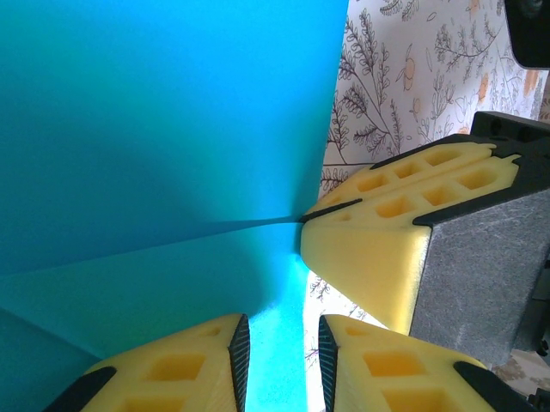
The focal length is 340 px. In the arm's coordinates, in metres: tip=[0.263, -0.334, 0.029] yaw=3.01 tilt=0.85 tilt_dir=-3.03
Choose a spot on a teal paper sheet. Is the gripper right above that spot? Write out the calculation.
Teal paper sheet: pixel (82, 312)
Going straight down, the gripper lands at: (250, 310)
Offset right in the image ≈ -0.044 m
Offset up in the image ≈ 0.020 m
Image right, in the arm's axes = (cos(yaw), sin(yaw)) = (cos(3.01), sin(3.01)) = (-0.991, 0.131)
Image up, in the arm's axes = (-sin(yaw), cos(yaw)) = (-0.131, -0.991)
Move = offset right * image right + offset up * image up = -0.044 * (-0.991, 0.131) + 0.020 * (-0.131, -0.991) = (0.041, -0.026) m
New position = tip + move = (0.263, -0.334) + (0.041, -0.026) = (0.304, -0.360) m
Length of the move = sqrt(0.041^2 + (-0.026)^2) = 0.049 m
Lined up (within 0.02 m)? 0.049 >= 0.02, so no
